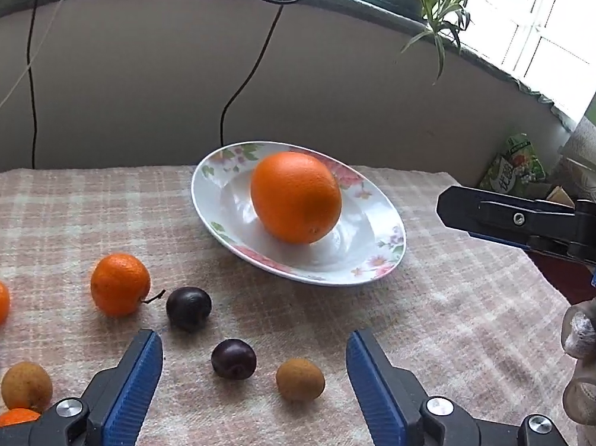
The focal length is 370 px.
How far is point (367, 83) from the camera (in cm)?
50.1
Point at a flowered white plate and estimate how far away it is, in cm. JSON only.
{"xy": [372, 257], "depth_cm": 27.2}
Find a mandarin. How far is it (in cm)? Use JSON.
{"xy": [120, 284], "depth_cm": 19.2}
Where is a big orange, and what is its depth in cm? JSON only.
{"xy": [296, 196], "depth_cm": 24.3}
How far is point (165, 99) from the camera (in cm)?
41.8
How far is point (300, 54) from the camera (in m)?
0.436
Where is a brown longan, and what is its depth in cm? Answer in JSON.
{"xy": [300, 379], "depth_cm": 18.5}
